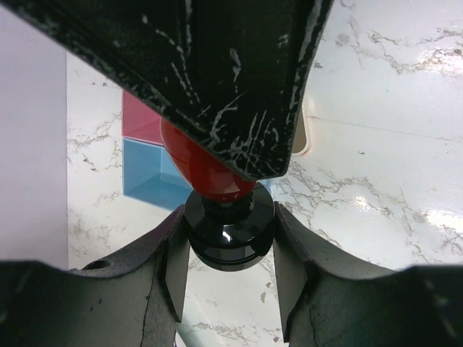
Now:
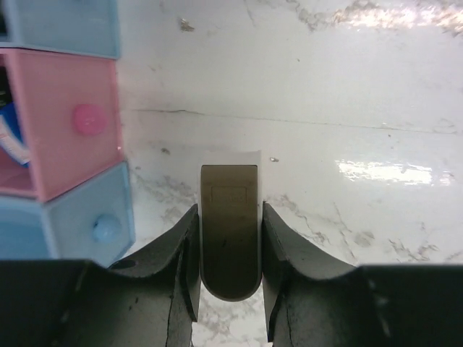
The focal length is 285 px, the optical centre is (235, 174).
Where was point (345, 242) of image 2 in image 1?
[405, 217]
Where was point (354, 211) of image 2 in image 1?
[414, 194]
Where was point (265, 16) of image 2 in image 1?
[369, 63]
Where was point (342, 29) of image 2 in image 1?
[419, 74]
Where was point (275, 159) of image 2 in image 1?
[362, 152]
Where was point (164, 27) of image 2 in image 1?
hidden
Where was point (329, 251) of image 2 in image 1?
[392, 223]
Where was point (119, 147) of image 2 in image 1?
hidden
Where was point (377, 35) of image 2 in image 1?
[443, 79]
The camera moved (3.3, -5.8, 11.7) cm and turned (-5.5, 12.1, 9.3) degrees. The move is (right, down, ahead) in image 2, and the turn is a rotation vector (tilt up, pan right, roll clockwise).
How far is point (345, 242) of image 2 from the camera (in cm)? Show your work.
In image 1: (405, 217)
Lens distortion: small
Without the rotation = (405, 217) rotated by (5.5, -12.1, -9.3) degrees = (333, 166)
Shift in y = 166 - 242 = -76 px
Pixels from centre = 166 - 174 = -8 px
Depth = (focal length × move down - pixels from centre × move ahead) / shift = (285 × (-5.8) - (-8) × 11.7) / (-76) = (-1653 - (-93.6)) / (-76) = -1559.4 / (-76) = 20.5 cm
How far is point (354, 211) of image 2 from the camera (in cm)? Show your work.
In image 1: (414, 194)
Lens distortion: small
Without the rotation = (414, 194) rotated by (5.5, -12.1, -9.3) degrees = (338, 144)
Shift in y = 144 - 211 = -67 px
Pixels from centre = 144 - 174 = -30 px
Depth = (focal length × move down - pixels from centre × move ahead) / shift = (285 × (-5.8) - (-30) × 11.7) / (-67) = (-1653 - (-351)) / (-67) = -1302 / (-67) = 19.4 cm
